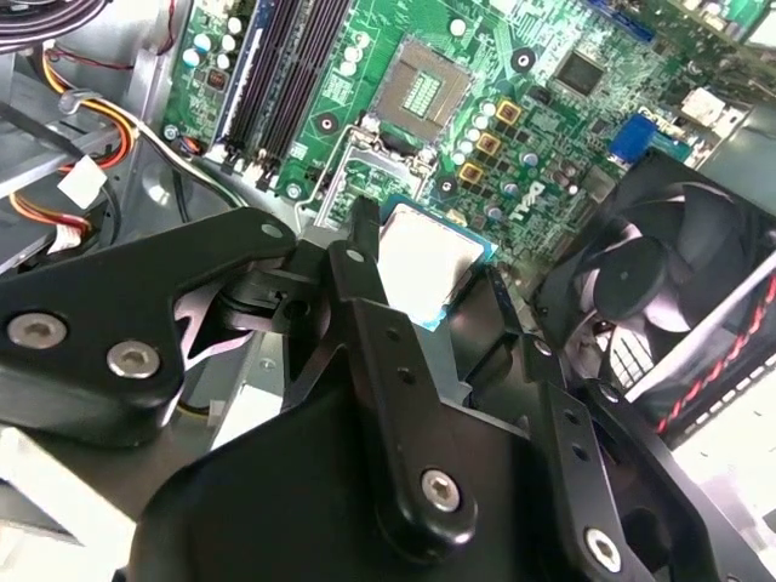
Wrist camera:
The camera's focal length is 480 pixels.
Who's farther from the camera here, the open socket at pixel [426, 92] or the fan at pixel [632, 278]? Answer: open socket
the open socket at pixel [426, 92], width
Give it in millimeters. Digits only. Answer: 39
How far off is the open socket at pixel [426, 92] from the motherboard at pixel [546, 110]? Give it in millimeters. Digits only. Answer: 64
